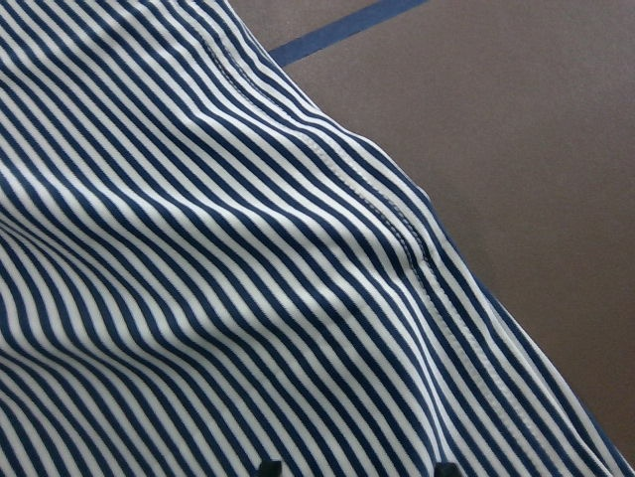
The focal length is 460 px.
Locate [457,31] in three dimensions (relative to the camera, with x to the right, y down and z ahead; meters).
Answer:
(0.062, -0.092, 0.205)

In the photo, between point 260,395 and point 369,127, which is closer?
point 260,395

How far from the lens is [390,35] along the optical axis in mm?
205

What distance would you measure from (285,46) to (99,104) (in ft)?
0.278

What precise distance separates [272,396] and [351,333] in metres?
0.037

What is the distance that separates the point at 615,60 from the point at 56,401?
269 mm

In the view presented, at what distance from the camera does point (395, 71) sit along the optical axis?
0.201 meters

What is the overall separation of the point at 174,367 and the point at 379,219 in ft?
0.313

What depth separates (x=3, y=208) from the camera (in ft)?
0.587

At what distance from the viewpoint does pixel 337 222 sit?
0.580ft

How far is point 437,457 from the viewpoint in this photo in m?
0.160

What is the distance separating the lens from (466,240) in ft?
0.604

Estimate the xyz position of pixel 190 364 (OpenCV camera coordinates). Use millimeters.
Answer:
(-48, 47, 171)

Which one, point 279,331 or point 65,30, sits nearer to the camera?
point 279,331

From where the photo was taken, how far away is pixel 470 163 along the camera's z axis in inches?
7.53

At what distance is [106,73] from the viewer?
201 mm

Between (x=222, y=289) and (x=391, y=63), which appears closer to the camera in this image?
(x=222, y=289)
